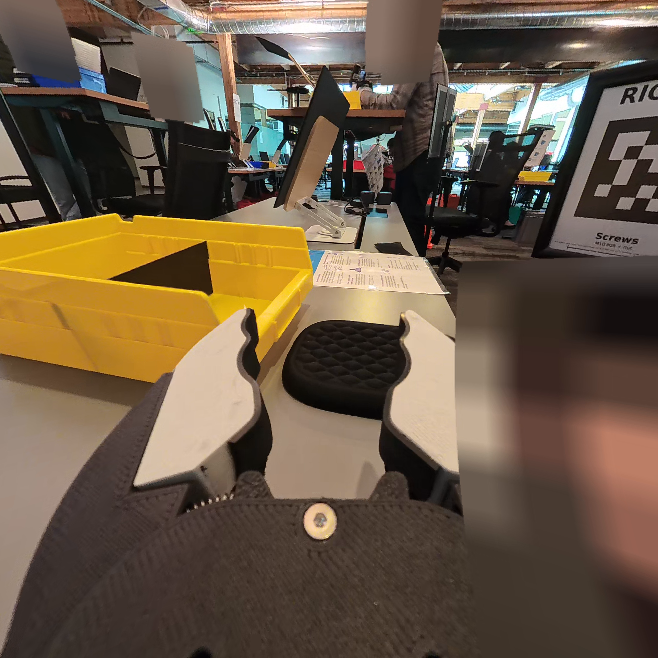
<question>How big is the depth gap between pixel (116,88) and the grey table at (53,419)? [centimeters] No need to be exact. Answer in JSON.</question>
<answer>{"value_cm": 170}</answer>
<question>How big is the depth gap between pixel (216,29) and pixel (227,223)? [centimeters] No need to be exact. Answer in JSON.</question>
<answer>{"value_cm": 420}</answer>
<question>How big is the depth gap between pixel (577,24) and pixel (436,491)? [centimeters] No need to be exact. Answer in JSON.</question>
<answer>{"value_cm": 394}</answer>
